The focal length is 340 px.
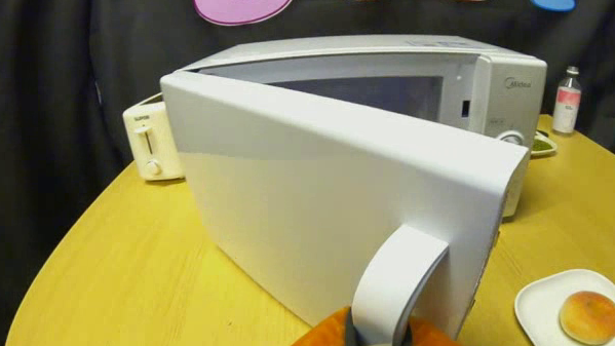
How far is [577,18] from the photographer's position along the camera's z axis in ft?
1.776

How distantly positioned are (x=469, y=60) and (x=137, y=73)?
30.64 inches

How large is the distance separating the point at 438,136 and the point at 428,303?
8.4 cm

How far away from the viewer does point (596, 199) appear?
0.371 m

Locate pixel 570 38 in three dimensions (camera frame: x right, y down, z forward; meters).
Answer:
(0.645, -0.407, 0.573)

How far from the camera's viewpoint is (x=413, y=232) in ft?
0.380

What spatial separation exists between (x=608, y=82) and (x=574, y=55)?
209 mm

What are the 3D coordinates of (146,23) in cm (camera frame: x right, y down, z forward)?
(-43.2, -41.4, 68.0)

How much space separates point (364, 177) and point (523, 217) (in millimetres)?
375

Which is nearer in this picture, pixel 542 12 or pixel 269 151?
pixel 269 151

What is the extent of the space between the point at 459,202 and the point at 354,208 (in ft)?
0.172

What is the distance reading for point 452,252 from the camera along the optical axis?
10.7cm

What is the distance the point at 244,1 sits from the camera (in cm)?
64.2

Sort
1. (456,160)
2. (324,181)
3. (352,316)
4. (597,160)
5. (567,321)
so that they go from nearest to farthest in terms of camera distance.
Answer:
(456,160) < (352,316) < (324,181) < (567,321) < (597,160)

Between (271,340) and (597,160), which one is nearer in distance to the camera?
(271,340)

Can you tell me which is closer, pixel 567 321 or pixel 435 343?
pixel 435 343

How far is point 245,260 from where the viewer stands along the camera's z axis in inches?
12.55

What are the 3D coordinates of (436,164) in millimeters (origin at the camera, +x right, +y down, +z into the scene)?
(42, -3, 100)

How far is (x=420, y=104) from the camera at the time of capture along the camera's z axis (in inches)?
15.00

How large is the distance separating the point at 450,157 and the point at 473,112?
0.887 ft

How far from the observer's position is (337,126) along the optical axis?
0.429 ft

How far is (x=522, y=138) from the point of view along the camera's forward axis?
30.6 cm

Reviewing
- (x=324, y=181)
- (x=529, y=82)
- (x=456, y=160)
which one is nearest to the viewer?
(x=456, y=160)
